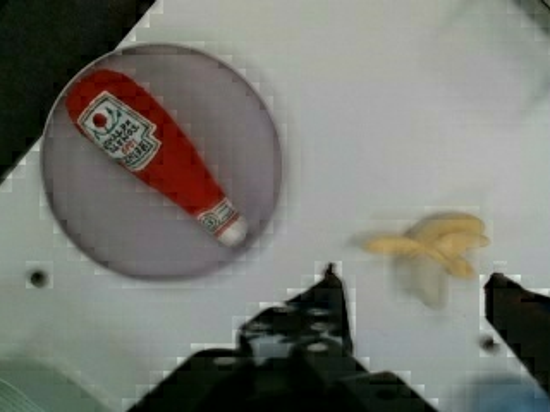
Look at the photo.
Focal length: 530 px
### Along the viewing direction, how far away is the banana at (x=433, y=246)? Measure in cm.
53.1 centimetres

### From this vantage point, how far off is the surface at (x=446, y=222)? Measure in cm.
52.9 centimetres

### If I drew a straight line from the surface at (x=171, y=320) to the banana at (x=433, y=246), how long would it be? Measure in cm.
27.6 centimetres

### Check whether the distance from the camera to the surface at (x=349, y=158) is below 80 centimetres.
yes

